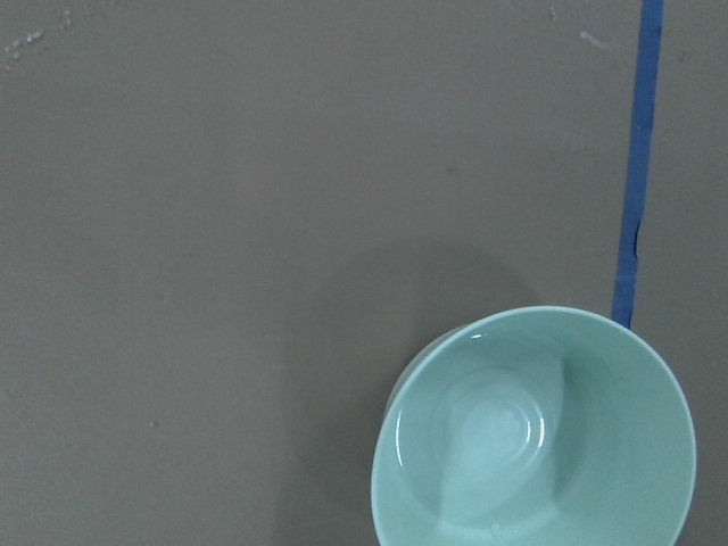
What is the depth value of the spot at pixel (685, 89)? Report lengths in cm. 23.8cm.
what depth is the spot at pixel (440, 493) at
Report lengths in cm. 22.5cm.
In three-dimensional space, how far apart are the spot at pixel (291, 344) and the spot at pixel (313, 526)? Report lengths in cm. 8.0cm.
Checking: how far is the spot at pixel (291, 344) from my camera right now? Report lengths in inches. 8.7in.
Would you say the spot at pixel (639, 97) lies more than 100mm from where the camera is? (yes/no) Yes.
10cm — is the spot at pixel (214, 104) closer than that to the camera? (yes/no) No.
